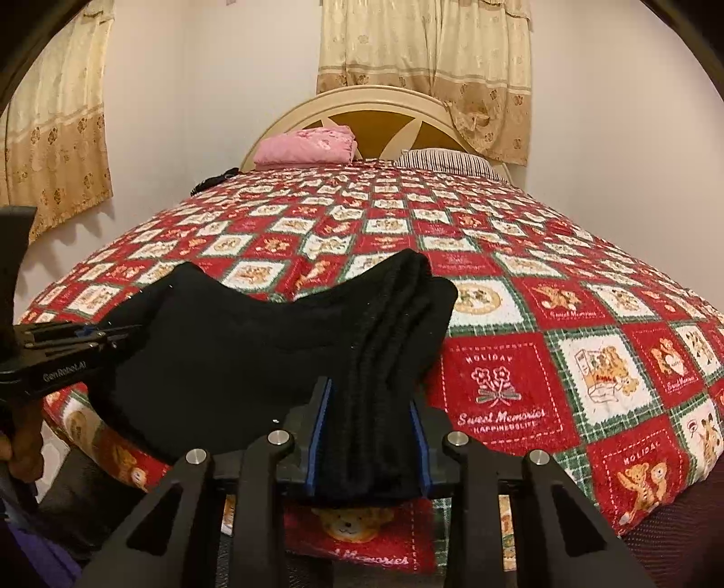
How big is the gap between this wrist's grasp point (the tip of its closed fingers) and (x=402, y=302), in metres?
0.048

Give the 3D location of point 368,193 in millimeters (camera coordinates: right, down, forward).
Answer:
(10, -336, 746)

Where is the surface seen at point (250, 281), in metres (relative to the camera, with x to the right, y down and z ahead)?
(-0.146, -0.039, 0.334)

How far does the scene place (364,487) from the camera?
8.4 centimetres

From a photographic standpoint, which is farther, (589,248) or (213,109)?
(213,109)

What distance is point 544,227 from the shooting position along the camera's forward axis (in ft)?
1.908

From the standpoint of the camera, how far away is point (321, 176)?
1022 mm

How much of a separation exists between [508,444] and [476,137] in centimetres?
189.1

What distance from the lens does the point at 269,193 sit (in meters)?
0.835

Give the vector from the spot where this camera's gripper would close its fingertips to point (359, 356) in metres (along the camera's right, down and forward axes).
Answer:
(-0.004, -0.017, -0.007)

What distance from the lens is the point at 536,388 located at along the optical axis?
0.500 feet

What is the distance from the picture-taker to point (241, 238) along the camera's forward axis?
452 mm

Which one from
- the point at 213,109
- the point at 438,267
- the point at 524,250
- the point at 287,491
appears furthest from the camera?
the point at 213,109

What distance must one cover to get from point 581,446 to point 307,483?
0.154 meters

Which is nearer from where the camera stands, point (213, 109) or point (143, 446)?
point (143, 446)

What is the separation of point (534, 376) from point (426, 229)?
0.375 m

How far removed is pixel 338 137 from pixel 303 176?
54.4cm

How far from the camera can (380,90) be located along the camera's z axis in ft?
4.499

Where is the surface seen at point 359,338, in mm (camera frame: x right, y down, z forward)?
(-3, 12, 128)

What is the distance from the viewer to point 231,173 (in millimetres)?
1669

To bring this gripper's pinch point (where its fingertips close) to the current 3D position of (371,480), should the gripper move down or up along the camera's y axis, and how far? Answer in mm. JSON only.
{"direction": "down", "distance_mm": 23}

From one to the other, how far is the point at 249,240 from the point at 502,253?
40.5 centimetres

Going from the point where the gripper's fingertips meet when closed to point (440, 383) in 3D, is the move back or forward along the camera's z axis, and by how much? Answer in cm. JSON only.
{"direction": "forward", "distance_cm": 4.0}

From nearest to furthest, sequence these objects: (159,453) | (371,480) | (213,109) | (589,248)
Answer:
(371,480)
(159,453)
(589,248)
(213,109)

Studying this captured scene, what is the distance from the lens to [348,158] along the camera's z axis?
1.343 m

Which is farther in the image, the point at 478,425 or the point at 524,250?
the point at 524,250

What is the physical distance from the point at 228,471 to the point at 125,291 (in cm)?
42.7
